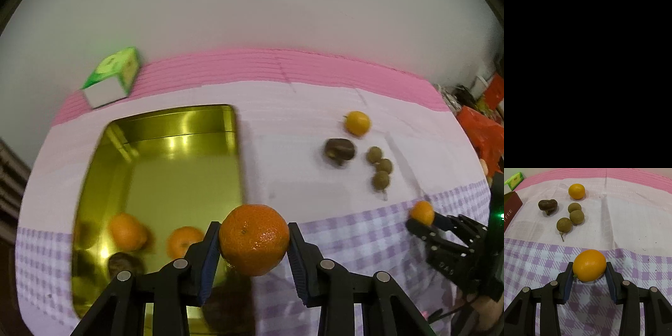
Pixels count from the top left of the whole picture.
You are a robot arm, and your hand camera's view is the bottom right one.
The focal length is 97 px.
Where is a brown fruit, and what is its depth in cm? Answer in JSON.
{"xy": [547, 205], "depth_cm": 16.6}
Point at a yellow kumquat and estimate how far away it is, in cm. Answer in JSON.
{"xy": [589, 267], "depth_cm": 9.7}
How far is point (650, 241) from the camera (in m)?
0.142
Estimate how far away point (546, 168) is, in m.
0.346
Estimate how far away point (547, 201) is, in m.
0.168
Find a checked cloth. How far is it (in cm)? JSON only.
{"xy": [652, 274], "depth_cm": 11.4}
